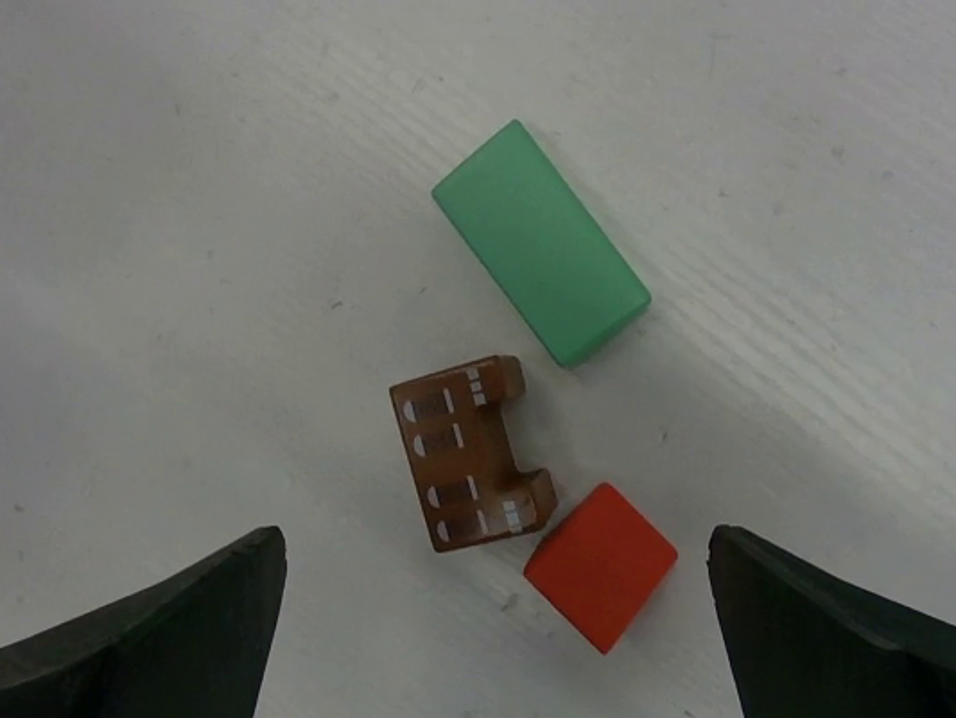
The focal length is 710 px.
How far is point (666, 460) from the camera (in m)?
0.190
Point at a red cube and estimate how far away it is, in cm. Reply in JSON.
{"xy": [601, 566], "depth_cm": 18.3}
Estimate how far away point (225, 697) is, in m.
0.116
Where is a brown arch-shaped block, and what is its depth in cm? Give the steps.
Location: (470, 455)
Edge pixels: (452, 369), (499, 538)
Span in pixels = √((499 - 452)² + (538 - 369)²) = 175 px
Actual span ≈ 4.3 cm
Depth = focal length × actual span / span in pixels = 710 × 4.3 / 175 = 17.4 cm
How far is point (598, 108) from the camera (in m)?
0.183
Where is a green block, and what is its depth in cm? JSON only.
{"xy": [542, 243], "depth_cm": 17.7}
